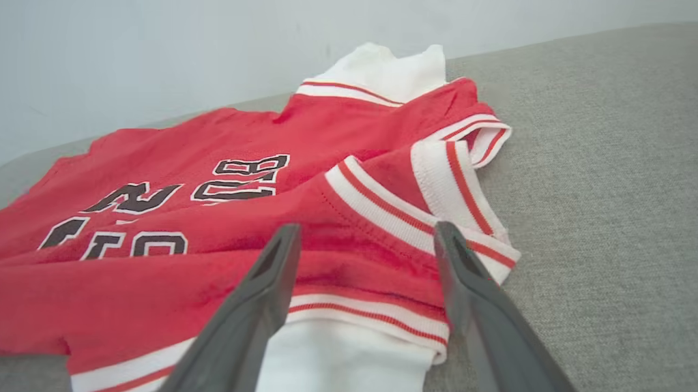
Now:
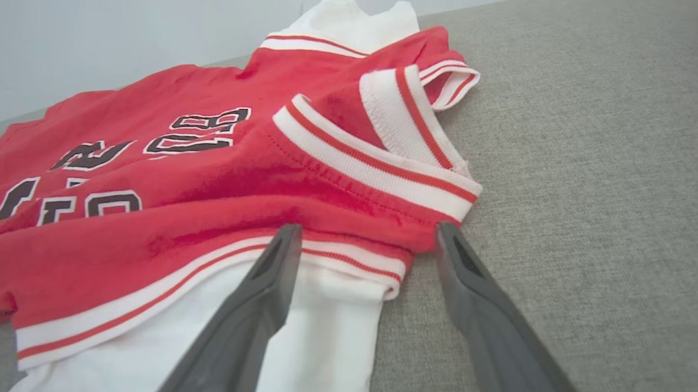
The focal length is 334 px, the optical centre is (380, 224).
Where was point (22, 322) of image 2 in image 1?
[79, 367]
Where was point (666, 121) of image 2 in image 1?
[695, 182]
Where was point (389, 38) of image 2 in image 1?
[419, 86]
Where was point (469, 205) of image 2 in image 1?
[508, 270]
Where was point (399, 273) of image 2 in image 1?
[444, 337]
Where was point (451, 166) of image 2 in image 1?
[491, 232]
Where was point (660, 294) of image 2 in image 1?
[696, 364]
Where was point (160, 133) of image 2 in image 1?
[204, 178]
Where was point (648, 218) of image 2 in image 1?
[681, 285]
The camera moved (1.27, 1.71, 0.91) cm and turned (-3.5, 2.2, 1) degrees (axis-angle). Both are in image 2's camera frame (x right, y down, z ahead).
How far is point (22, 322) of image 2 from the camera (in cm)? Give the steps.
In image 1: (79, 367)
Lens distortion: too large to triangulate
Depth by eye ≈ 13.9 cm
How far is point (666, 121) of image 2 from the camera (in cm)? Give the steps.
In image 1: (695, 182)
Lens distortion: too large to triangulate
Depth by eye ≈ 16.3 cm
